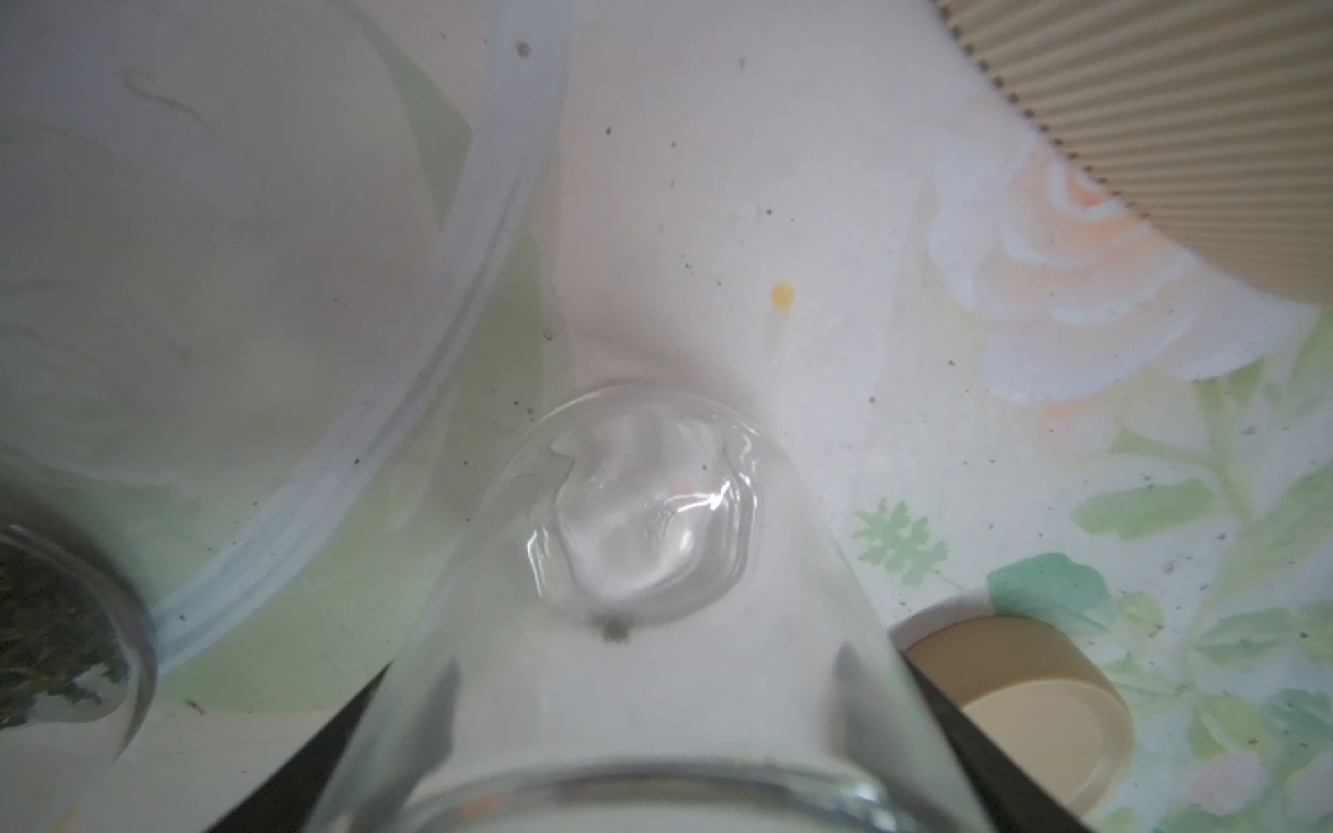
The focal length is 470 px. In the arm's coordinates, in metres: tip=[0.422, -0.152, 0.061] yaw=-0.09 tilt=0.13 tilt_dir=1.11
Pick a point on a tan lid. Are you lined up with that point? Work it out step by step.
Tan lid: at (1007, 666)
Going straight down, the gripper lands at: (645, 529)
Error right in the image ≈ 0.111 m
Error up in the image ≈ -0.041 m
Image right, in the arm's axes = (cos(yaw), sin(yaw)) = (cos(-0.09), sin(-0.09)) = (0.996, -0.090)
Image up, in the arm's axes = (-sin(yaw), cos(yaw)) = (0.090, 0.996)
Move = error right × image right + error up × image up = 0.111 × (0.996, -0.090) + (-0.041) × (0.090, 0.996) = (0.107, -0.051) m
New position = tip + move = (0.422, -0.152) + (0.107, -0.051) = (0.529, -0.203) m
Distance to move = √(0.107² + (-0.051)²) = 0.119 m
Lined up (within 0.02 m)? 0.119 ≥ 0.02, so no
